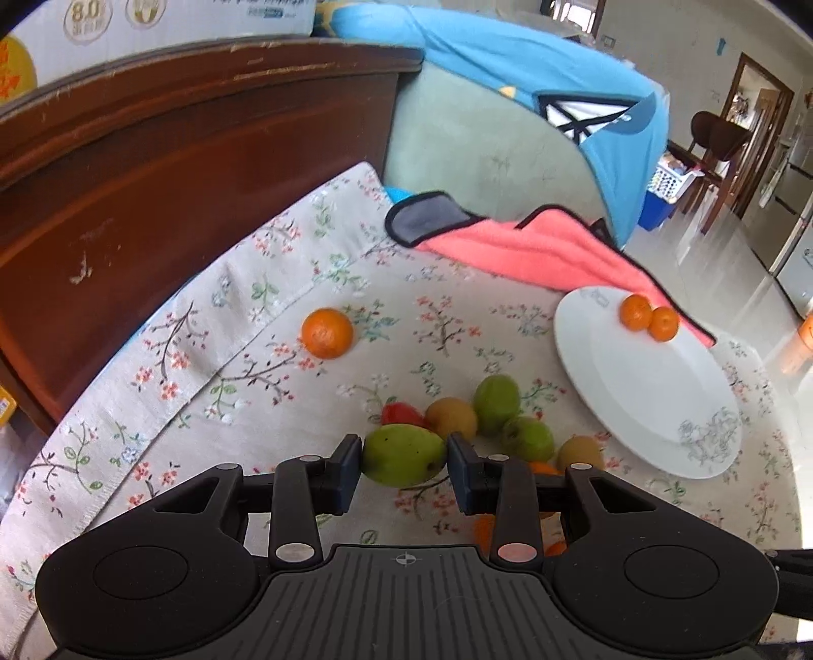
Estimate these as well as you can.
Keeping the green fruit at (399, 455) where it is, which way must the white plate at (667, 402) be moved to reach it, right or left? Left.
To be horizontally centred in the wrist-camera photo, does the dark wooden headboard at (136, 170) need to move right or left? Right.
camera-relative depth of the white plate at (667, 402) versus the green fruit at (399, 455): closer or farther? Farther.
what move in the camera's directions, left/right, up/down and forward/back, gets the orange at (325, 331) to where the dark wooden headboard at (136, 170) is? 9.6 centimetres left, 8.4 centimetres up and 7.2 centimetres back.
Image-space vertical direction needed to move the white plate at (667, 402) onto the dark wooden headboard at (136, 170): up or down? Up.
